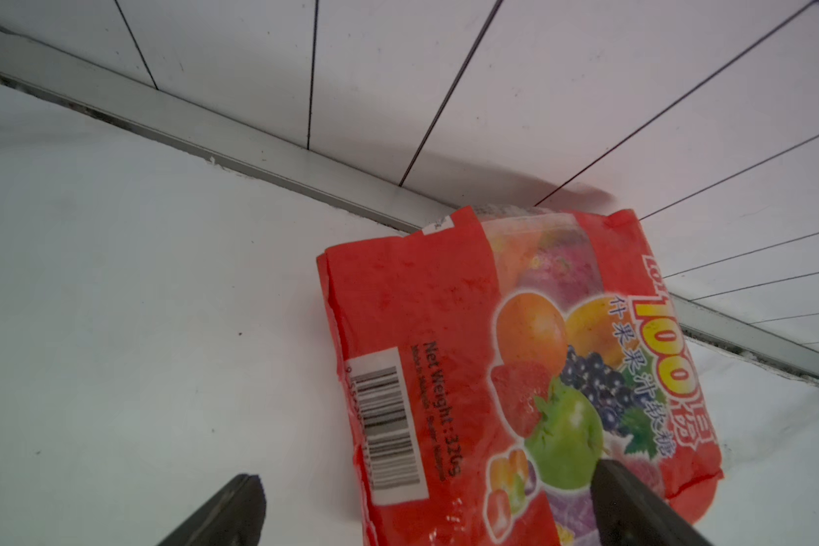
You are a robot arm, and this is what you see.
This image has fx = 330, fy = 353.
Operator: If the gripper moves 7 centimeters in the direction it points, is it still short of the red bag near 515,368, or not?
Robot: no
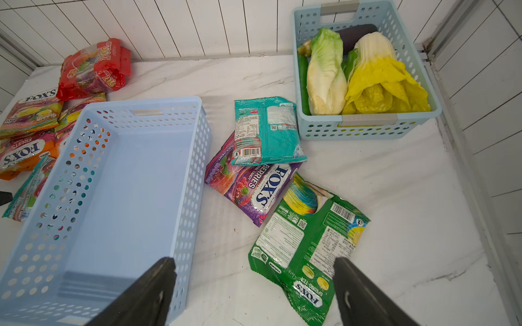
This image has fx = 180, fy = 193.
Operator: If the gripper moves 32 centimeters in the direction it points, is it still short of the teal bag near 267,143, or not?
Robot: no
